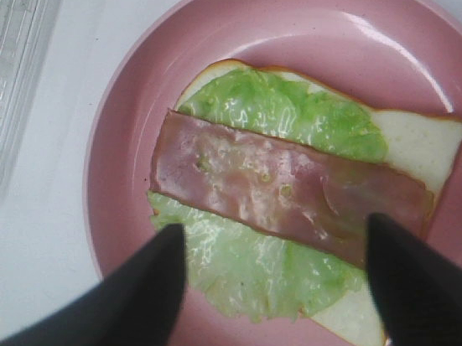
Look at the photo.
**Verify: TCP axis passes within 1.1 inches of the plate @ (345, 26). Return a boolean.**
false

